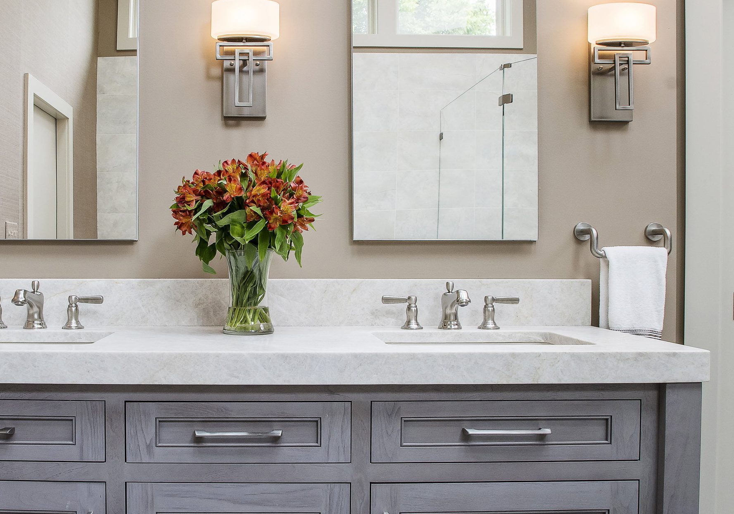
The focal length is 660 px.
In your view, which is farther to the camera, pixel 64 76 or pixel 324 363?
pixel 64 76

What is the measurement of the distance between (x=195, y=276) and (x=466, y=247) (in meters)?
0.76

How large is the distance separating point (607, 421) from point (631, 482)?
0.43 feet

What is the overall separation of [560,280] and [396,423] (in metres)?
0.83

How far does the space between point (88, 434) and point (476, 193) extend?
3.98 ft

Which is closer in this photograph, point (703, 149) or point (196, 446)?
point (196, 446)

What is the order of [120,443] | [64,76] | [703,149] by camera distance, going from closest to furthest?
1. [120,443]
2. [64,76]
3. [703,149]

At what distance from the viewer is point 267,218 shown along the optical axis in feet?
4.99

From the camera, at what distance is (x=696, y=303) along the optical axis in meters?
2.01

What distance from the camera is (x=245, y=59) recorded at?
180cm

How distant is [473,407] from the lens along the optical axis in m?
1.34

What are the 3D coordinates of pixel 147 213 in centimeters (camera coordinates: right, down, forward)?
(-61, -12, 177)

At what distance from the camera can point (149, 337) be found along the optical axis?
1465mm

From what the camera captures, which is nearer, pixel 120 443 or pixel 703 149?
pixel 120 443

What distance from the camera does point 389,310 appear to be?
6.06ft

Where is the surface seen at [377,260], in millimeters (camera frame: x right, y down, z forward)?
(17, 13, 1877)

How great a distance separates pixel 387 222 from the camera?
187 cm

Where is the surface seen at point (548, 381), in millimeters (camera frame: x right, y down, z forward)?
(336, 243, 1343)

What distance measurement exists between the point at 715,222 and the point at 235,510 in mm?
1533

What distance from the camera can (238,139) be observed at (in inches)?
71.3

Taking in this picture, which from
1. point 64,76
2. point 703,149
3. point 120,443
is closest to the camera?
point 120,443

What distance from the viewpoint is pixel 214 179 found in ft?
5.02

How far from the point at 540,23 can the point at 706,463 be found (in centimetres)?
129
